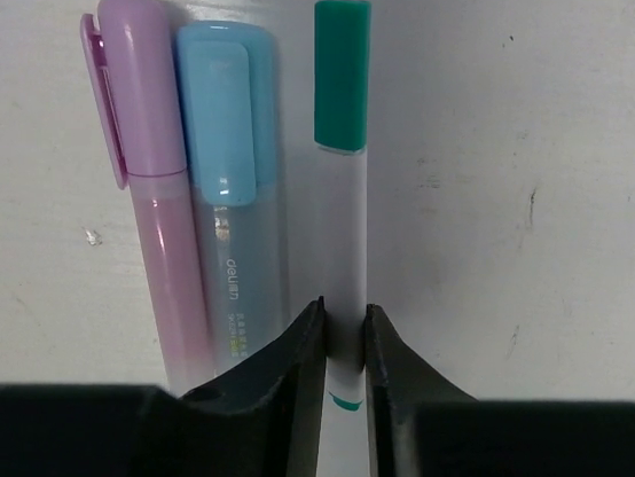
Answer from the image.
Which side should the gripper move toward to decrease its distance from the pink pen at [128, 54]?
Left
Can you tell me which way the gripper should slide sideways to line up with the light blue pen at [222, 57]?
Left
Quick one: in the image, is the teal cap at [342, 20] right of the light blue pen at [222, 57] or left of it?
Right
